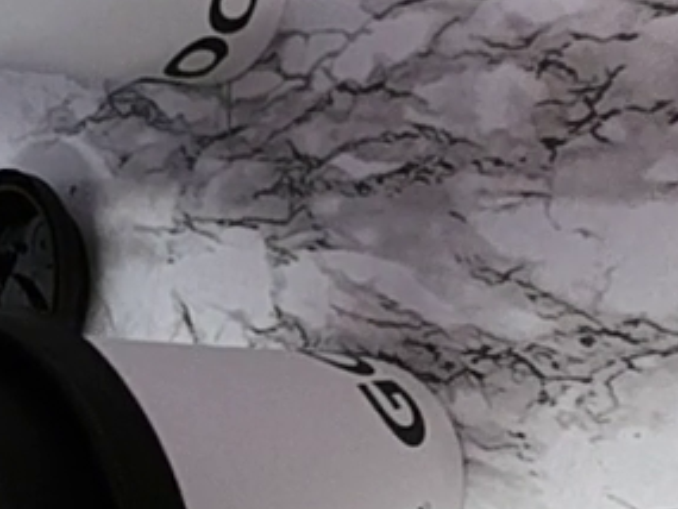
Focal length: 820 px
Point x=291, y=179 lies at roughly 23.2 cm from the camera.
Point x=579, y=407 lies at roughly 17.9 cm from the camera.
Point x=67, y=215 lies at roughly 28.2 cm from the camera.
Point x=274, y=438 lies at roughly 13.7 cm from the camera.
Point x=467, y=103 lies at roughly 19.9 cm from the camera.
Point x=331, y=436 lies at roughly 15.1 cm from the camera.
